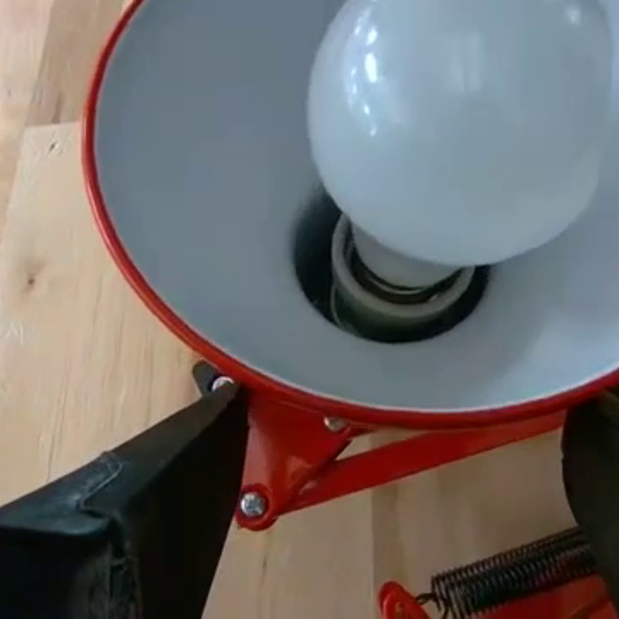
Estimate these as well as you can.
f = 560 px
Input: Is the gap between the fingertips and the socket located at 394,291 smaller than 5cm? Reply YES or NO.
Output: YES
